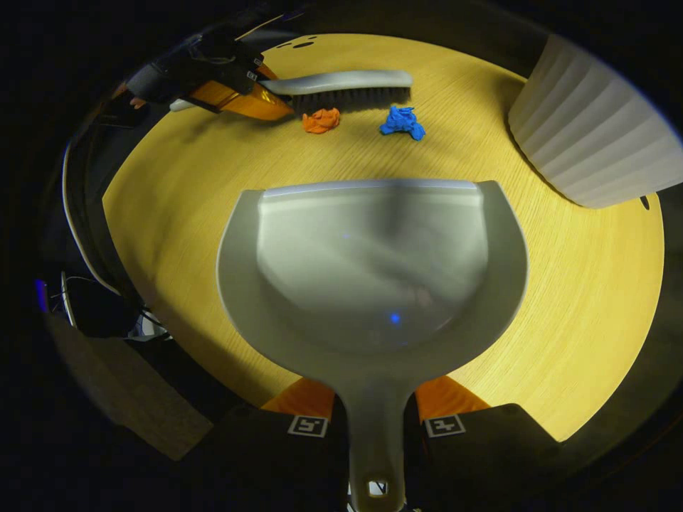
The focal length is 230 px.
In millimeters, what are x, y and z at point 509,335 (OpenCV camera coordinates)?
(154, 85, 157)

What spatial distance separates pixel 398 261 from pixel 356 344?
7.5 centimetres

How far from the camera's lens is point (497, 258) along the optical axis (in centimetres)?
13.5

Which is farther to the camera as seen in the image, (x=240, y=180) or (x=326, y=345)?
(x=240, y=180)

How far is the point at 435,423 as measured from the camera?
0.190 feet

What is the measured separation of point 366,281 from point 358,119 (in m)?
0.201

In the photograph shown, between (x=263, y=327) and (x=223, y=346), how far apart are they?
0.120 metres

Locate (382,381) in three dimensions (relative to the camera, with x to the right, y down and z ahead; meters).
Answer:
(0.019, 0.075, 0.102)

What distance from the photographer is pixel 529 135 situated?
139 millimetres

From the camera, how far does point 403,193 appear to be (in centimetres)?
16.8

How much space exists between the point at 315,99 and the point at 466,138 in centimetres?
17.3

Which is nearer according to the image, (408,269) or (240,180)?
(408,269)

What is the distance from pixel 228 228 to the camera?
0.155 meters

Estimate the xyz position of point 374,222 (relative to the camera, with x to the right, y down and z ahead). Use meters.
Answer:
(0.025, -0.029, 0.171)

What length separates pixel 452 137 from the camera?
19.3cm

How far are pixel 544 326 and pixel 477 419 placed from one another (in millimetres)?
180

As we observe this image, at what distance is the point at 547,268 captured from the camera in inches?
6.17

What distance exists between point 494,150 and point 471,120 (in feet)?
0.179

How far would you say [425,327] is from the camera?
0.145m

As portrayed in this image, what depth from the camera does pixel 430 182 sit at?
0.534 feet

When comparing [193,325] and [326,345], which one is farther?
[193,325]
